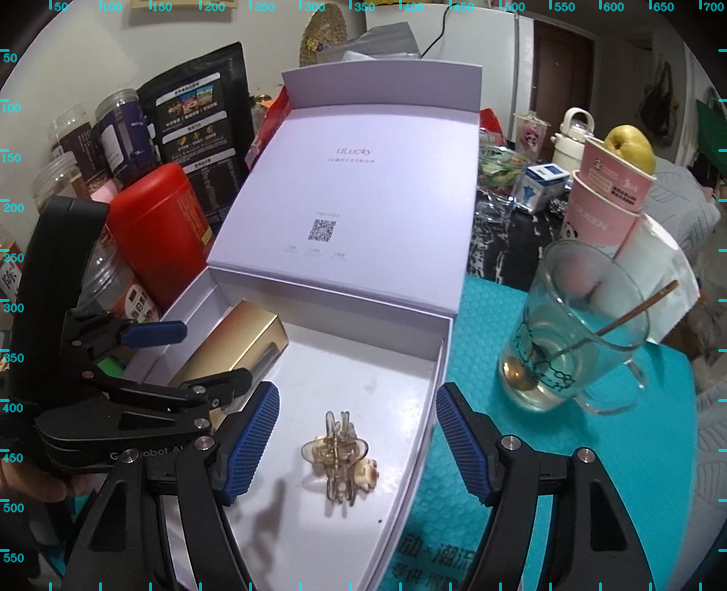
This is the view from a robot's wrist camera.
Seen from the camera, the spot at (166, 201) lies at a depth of 19.7 centimeters.
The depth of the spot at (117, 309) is 19.2 centimeters.
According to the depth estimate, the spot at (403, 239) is 19.4 centimeters from the camera.
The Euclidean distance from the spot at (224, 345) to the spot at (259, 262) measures 7.3 centimeters.
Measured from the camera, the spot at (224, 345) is 19.3 centimeters away.
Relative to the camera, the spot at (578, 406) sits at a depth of 17.2 centimeters.
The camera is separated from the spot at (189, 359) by 18.6 centimeters.
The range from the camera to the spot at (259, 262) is 21.7 centimeters.
